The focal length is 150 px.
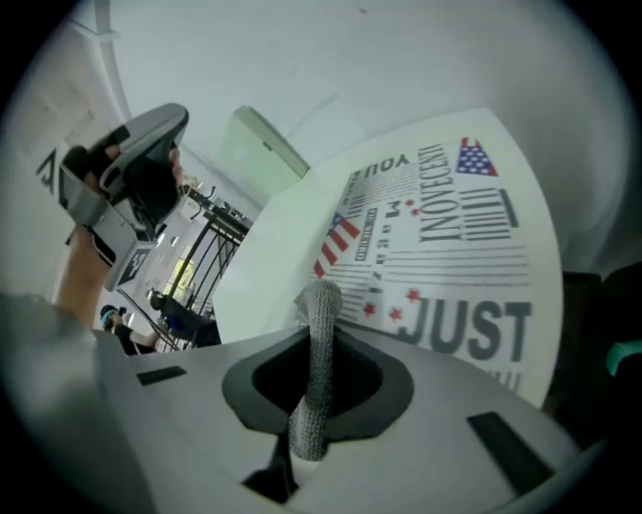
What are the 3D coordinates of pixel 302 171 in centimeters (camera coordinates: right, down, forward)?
(-7.0, -29.6, 50.0)

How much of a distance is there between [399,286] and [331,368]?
6.9 cm

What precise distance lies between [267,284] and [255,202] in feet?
2.93

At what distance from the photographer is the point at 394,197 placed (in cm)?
13.4

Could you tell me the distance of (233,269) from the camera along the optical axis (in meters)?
0.50

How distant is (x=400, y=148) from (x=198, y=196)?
101.2 cm

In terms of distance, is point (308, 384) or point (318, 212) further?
point (318, 212)

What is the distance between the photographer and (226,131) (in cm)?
37.8

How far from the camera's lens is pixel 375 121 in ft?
0.92

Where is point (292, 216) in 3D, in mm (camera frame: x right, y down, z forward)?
(-77, -98, 380)

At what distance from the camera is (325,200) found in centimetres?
30.6

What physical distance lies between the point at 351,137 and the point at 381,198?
326 millimetres

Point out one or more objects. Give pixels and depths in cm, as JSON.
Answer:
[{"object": "grey knitted cloth", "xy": [321, 301], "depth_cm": 9.9}]

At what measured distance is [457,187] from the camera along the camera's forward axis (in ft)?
0.30

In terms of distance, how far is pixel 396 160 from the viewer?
0.16m

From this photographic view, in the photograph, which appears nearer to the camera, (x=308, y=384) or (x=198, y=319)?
(x=308, y=384)

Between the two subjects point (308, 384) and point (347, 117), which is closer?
point (308, 384)

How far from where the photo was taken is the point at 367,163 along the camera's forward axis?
274mm
